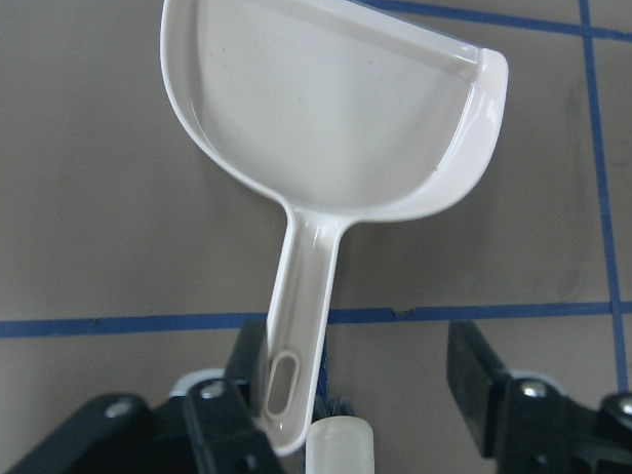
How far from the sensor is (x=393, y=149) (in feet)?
1.114

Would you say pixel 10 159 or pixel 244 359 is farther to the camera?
pixel 10 159

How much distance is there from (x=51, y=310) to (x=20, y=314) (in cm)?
1.7

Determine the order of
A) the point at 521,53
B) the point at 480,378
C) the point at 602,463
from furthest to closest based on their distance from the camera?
the point at 521,53 → the point at 480,378 → the point at 602,463

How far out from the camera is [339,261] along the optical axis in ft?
1.090

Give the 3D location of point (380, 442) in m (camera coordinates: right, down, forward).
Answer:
(0.042, 0.136, 0.313)

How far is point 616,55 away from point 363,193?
0.270 m

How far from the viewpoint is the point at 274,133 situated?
323mm

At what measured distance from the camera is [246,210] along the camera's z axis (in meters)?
0.325

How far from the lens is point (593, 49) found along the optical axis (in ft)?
1.319

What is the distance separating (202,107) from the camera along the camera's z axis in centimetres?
31.4

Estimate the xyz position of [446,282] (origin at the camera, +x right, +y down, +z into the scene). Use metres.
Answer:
(0.096, 0.034, 0.348)

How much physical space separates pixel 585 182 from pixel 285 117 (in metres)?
0.257

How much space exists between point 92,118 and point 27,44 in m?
0.065

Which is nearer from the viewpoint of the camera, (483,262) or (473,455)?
(473,455)

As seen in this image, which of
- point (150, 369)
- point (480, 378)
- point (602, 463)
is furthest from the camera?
point (150, 369)

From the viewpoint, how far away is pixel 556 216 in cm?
38.2

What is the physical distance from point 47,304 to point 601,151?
43.1cm

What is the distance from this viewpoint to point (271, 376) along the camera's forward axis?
0.183 meters

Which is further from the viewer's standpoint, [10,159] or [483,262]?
[483,262]

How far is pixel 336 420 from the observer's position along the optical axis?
291 millimetres

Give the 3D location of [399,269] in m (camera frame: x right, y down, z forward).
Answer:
(0.060, 0.023, 0.342)

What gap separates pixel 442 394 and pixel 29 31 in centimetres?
37.1
